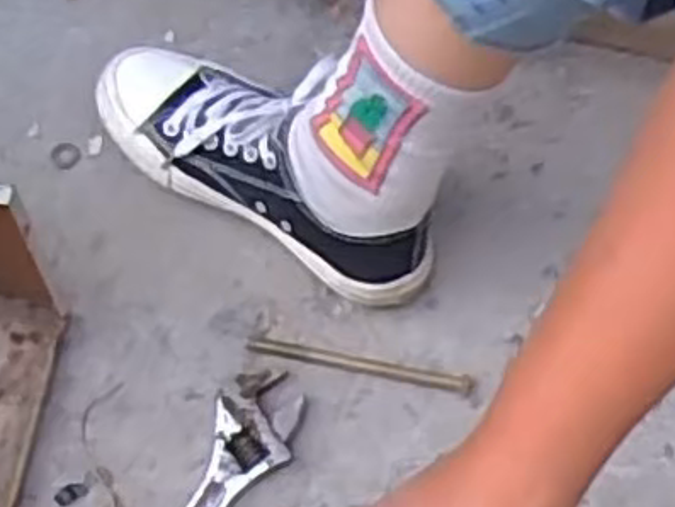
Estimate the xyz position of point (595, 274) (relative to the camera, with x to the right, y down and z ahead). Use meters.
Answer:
(0.082, 0.007, 0.359)

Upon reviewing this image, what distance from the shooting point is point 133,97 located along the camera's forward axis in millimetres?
718

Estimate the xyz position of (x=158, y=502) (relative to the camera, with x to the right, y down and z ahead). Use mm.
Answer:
(-110, 153, 670)

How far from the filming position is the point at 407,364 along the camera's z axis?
2.314 ft

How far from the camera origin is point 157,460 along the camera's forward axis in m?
0.678

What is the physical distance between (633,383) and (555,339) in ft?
0.092

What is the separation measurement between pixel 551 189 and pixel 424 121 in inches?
7.61

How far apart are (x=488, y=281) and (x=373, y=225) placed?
114 mm

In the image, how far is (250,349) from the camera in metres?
0.706

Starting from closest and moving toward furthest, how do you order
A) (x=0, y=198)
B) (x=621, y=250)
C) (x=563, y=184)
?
(x=621, y=250) → (x=0, y=198) → (x=563, y=184)

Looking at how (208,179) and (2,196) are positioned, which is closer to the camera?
(2,196)

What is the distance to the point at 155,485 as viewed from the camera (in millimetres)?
673

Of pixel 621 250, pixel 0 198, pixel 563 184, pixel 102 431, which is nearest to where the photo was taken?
pixel 621 250

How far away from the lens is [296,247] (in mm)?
707

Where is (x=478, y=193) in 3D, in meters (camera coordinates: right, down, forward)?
(0.097, -0.041, 0.766)

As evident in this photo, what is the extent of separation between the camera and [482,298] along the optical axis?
72.9cm

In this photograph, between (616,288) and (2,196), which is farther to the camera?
(2,196)

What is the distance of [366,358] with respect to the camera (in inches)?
27.80

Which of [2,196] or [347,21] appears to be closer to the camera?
[2,196]

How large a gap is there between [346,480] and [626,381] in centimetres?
34.3

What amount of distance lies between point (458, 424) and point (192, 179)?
8.95 inches

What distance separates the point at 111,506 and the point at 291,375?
0.449ft

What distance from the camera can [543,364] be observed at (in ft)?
1.209
